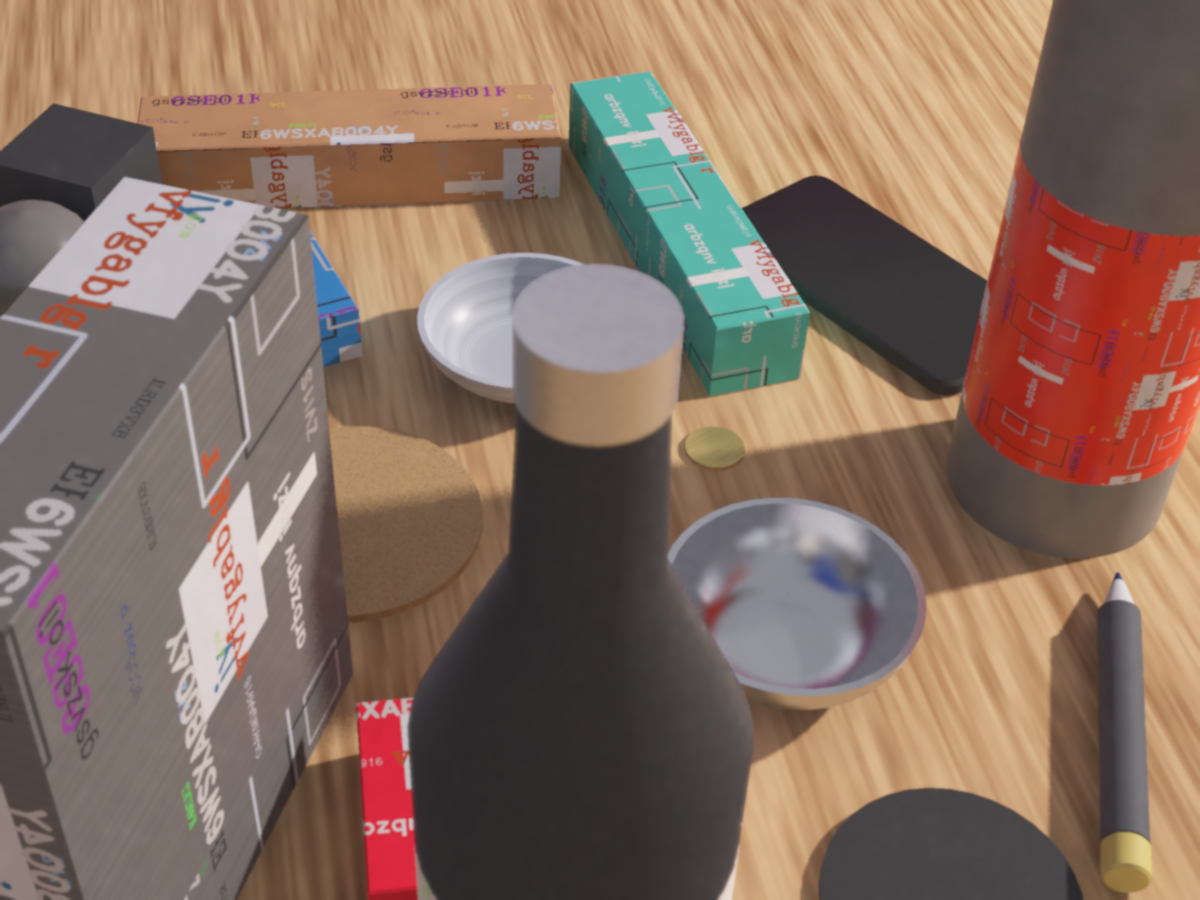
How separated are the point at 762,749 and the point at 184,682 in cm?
22.0

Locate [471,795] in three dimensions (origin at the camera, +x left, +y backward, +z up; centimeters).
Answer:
(2.6, -36.0, -7.1)

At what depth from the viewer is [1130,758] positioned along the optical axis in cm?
59.6

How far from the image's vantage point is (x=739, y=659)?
63.7cm

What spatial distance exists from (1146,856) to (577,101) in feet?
1.489

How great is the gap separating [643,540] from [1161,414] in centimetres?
36.8

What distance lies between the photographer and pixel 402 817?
21.81 inches

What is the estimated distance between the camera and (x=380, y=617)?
2.135 ft

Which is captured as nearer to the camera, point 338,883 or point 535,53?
point 338,883

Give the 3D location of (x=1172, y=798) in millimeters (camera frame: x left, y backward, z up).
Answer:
(-197, -604, -120)

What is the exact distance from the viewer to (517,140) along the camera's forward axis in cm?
82.6

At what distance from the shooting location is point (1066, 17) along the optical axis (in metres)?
0.564

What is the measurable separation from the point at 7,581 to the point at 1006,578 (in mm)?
408

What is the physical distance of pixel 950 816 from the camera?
59.0 cm

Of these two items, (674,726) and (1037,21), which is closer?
(674,726)

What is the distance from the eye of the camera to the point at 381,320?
779mm
